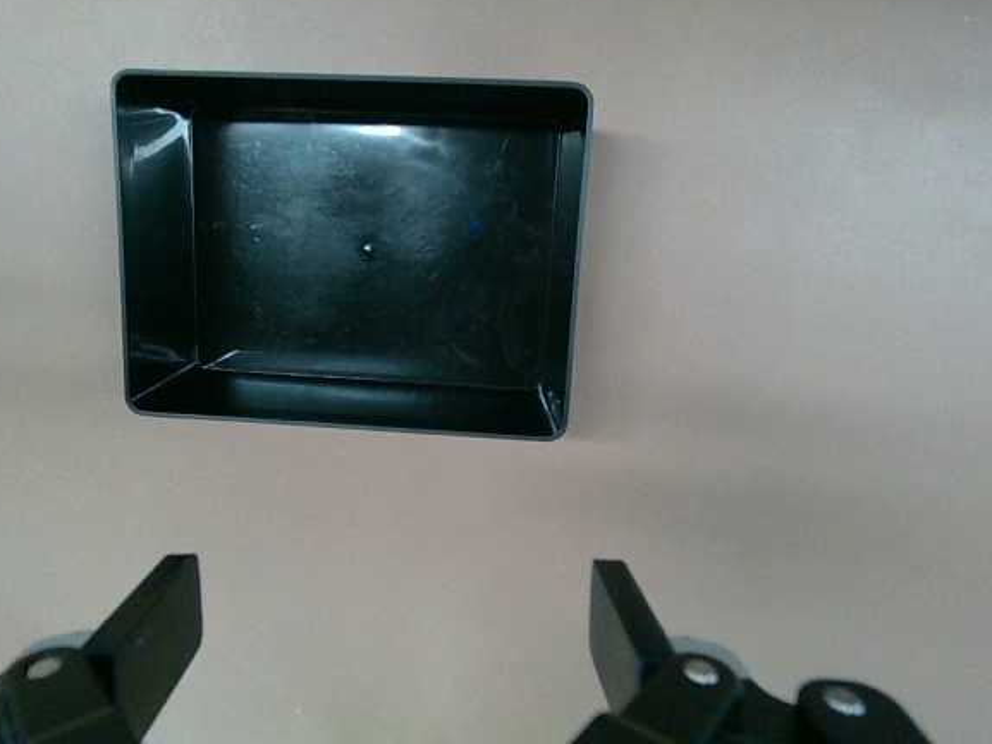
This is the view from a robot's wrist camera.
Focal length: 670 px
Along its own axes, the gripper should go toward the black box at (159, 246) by 212 millimetres to the left and 87 millimetres up.
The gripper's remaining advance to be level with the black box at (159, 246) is 373 millimetres.
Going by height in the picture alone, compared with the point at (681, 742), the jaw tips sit higher.
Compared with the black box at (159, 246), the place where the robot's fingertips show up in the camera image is lower.
